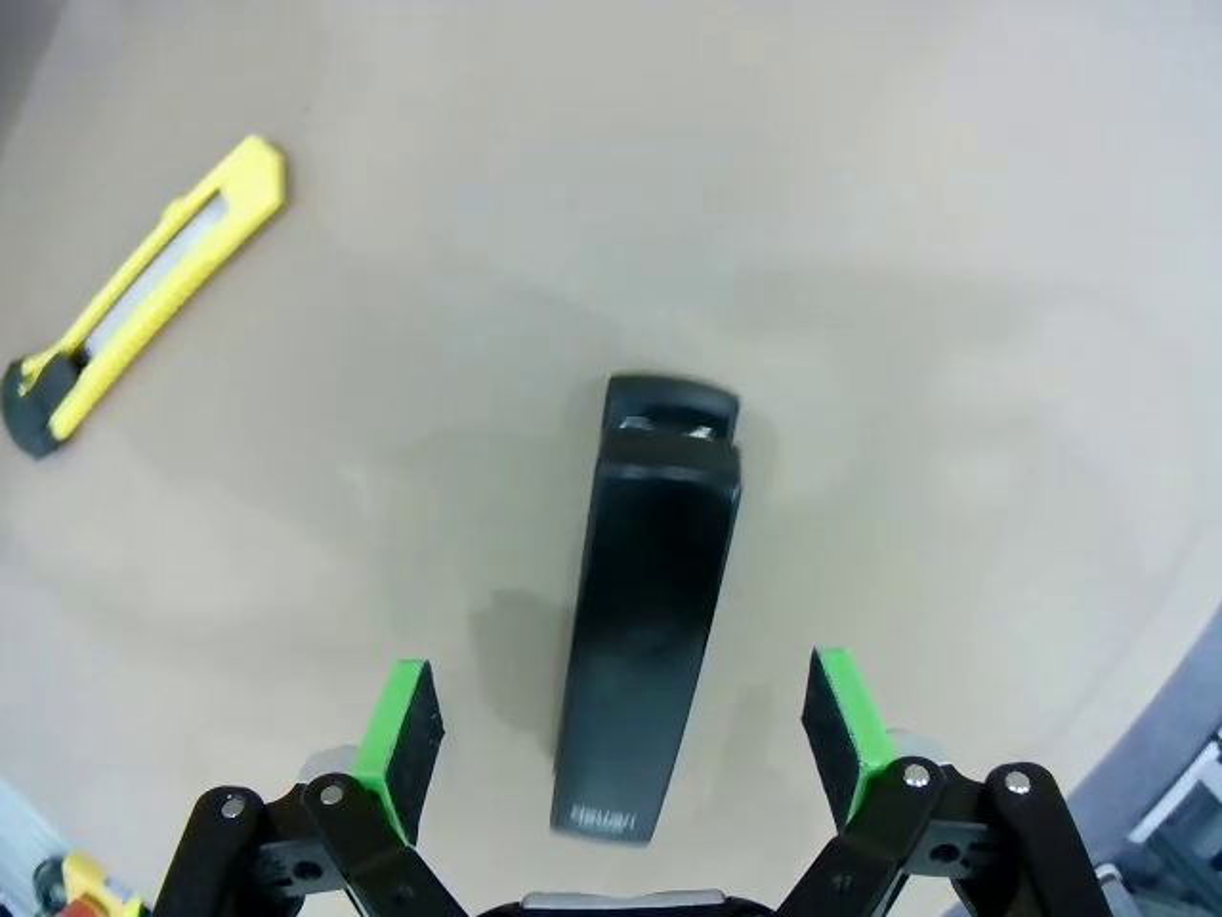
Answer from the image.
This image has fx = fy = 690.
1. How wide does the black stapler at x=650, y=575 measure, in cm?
2.7 cm.
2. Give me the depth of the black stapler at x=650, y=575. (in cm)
13.0 cm.
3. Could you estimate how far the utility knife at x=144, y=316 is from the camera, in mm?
169 mm.
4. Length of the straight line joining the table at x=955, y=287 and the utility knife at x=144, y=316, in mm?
228 mm.
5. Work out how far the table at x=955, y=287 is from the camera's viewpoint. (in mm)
159 mm.
